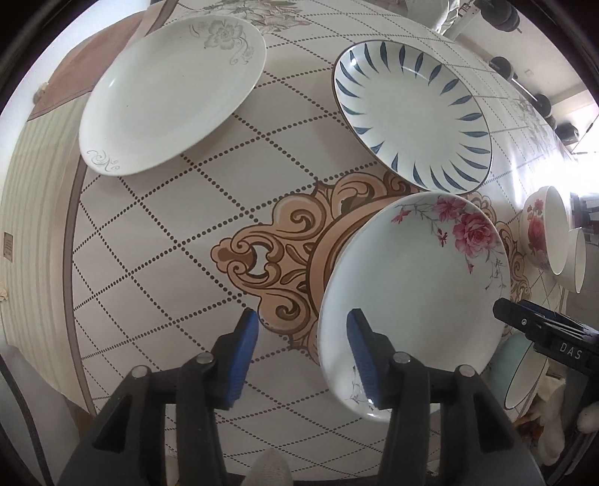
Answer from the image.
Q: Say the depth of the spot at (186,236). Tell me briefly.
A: Along the camera's viewing axis, the spot at (186,236) is 17.3 centimetres out.
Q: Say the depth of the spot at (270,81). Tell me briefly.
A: Along the camera's viewing axis, the spot at (270,81) is 17.6 centimetres out.
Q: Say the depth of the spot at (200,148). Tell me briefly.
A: Along the camera's viewing axis, the spot at (200,148) is 17.3 centimetres out.
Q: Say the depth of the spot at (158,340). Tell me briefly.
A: Along the camera's viewing axis, the spot at (158,340) is 17.1 centimetres out.
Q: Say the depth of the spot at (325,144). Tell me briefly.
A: Along the camera's viewing axis, the spot at (325,144) is 18.1 centimetres out.
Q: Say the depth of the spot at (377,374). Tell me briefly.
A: Along the camera's viewing axis, the spot at (377,374) is 6.8 centimetres out.
